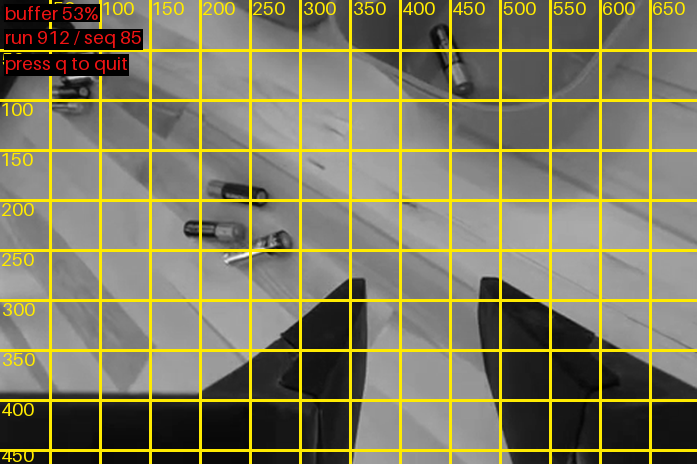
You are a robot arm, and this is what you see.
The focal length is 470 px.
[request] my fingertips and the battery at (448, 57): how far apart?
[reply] The gap between the jaw tips and the battery at (448, 57) is about 224 mm.
